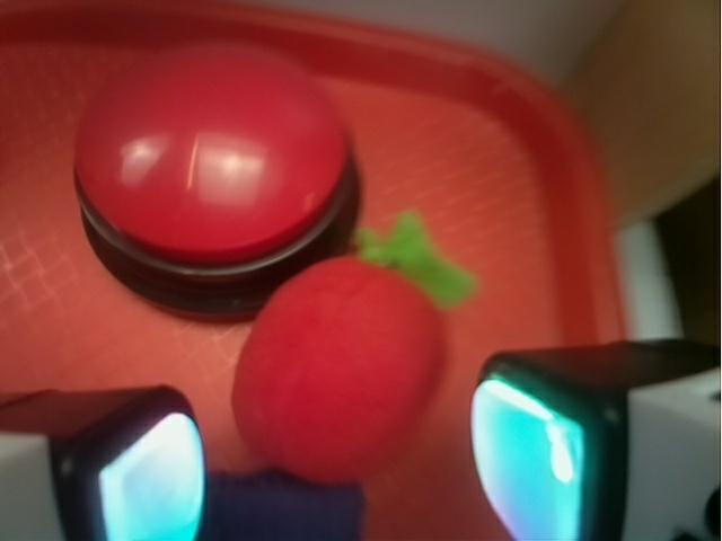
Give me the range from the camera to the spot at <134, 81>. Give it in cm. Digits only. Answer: 9.7
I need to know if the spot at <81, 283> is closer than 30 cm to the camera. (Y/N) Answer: Y
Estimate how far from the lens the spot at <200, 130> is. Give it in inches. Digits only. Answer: 3.6
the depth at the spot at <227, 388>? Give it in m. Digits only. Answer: 0.107
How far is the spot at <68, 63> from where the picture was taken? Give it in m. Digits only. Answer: 0.139
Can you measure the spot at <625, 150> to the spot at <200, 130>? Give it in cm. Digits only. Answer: 14.3
